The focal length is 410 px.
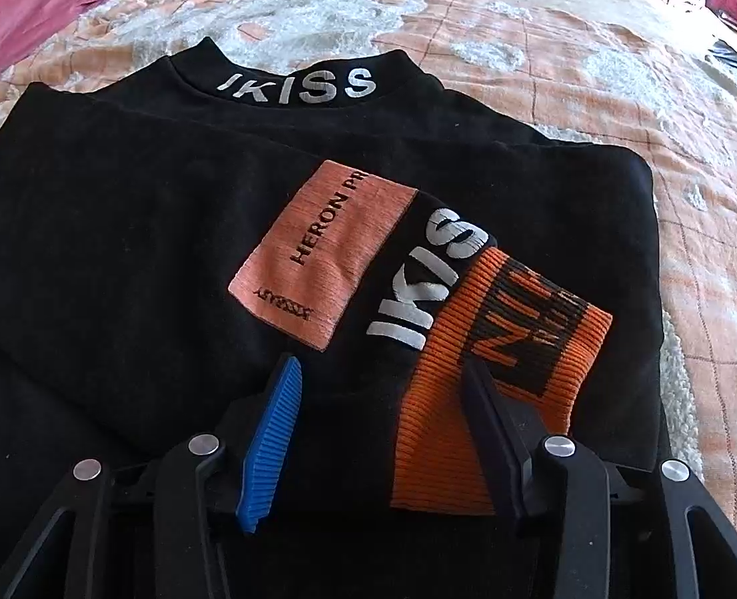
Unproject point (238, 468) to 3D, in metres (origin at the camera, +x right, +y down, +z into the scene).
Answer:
(-0.025, 0.033, 0.072)

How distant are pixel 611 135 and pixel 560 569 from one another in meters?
0.24

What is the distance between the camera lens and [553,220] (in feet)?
0.48

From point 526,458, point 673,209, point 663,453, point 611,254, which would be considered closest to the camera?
point 526,458

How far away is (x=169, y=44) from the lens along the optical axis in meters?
0.26

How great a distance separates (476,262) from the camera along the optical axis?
127 millimetres

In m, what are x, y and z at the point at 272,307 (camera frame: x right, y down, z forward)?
(-0.030, 0.003, 0.125)

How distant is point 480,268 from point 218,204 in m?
0.10

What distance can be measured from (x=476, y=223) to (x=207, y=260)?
9.7 centimetres

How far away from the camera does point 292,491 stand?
98mm

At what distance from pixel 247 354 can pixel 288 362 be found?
0.049 ft

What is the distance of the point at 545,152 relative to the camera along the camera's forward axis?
0.16m

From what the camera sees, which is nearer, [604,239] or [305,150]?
[604,239]

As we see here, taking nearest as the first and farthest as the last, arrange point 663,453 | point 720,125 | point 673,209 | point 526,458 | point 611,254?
point 526,458 → point 663,453 → point 611,254 → point 673,209 → point 720,125

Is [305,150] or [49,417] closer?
[49,417]

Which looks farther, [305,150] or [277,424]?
[305,150]

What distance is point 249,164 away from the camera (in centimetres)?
15.5

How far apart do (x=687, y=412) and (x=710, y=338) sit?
41 millimetres

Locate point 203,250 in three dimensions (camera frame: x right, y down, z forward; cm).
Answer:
(-5.6, -1.6, 13.0)

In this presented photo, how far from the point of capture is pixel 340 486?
9.7 centimetres

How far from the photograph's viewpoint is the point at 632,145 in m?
0.20

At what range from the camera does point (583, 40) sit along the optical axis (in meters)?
0.31

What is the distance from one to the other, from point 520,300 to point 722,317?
11.5cm
